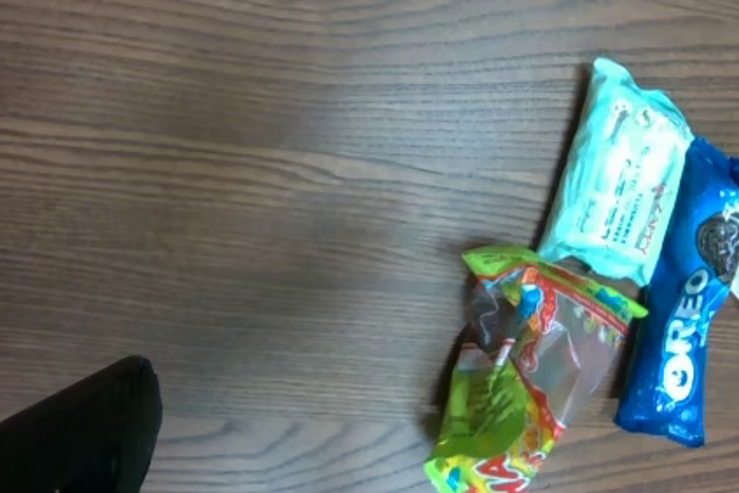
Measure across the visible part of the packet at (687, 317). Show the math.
Real span ≈ 17.9 cm
Edge pixels: (658, 434), (728, 158)
Apparent span = √((728 − 658)² + (434 − 158)²) = 285 px
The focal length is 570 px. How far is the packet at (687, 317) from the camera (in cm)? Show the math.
Distance from the camera = focal length × real span / apparent span = 570 × 17.9 / 285 = 35.8 cm
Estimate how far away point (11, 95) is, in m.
0.301
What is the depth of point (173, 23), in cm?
31.5
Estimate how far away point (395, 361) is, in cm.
35.1
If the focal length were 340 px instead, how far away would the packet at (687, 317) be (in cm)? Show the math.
Distance from the camera = focal length × real span / apparent span = 340 × 17.9 / 285 = 21.4 cm
